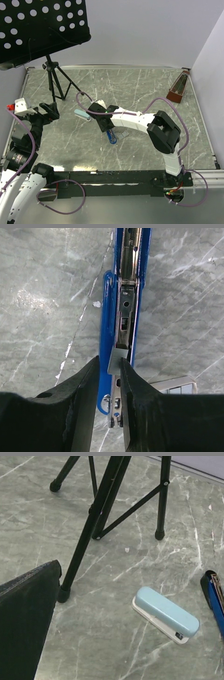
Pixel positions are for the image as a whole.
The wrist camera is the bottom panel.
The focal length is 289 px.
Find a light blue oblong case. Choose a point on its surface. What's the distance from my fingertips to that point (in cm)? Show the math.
Where the fingertips would meet: pixel (142, 569), depth ≈ 14.9 cm
Light blue oblong case: pixel (166, 614), depth ≈ 41.9 cm
Ahead = object depth − fingertip depth = 41.9 − 14.9 = 27.0 cm
Right of the fingertips ≈ 2.4 cm
Down from the fingertips ≈ 9.8 cm
Total distance = √(ahead² + right² + down²) = √(27.0² + 2.4² + 9.8²) = 28.8 cm
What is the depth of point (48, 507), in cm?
51.0
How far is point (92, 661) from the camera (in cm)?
38.7
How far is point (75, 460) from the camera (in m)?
0.45
